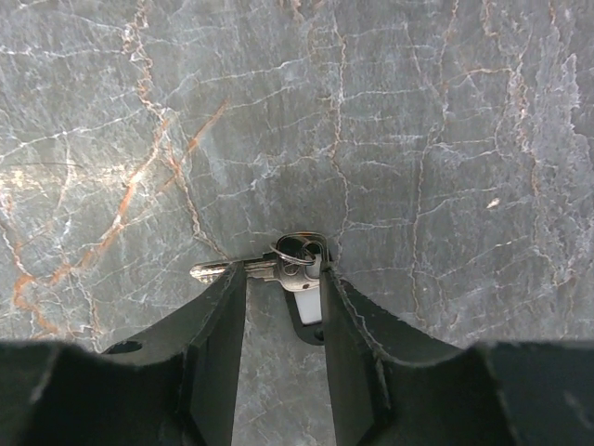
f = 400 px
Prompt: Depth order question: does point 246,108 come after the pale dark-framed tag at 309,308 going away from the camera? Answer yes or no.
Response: no

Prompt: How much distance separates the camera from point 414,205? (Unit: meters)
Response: It's roughly 0.159 m from the lens.

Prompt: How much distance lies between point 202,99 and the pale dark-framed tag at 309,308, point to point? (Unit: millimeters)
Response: 89 mm or so.

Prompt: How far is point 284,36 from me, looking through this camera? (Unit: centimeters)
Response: Maybe 13.3 cm.

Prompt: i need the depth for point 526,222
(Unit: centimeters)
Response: Somewhere near 17.0 cm.

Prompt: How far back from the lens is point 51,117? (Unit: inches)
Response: I'd say 5.1 in.

